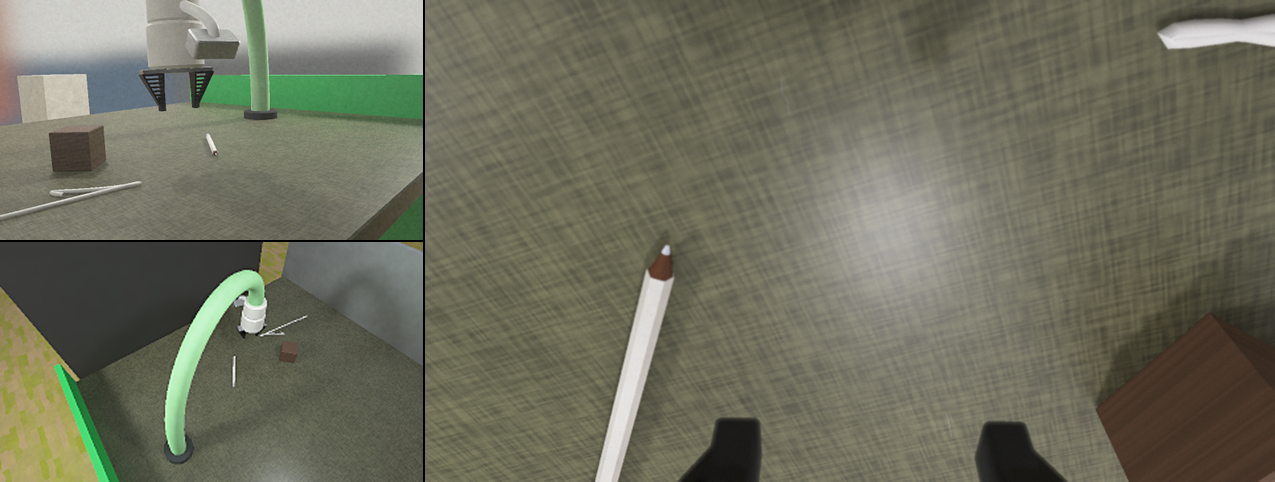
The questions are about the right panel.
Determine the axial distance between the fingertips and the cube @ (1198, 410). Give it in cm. 5.2 cm ahead.
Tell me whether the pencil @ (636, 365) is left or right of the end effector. My answer: left.
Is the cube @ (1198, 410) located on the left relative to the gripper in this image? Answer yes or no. No.
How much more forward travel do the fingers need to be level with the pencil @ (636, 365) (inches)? 2.9 in along the approach axis.
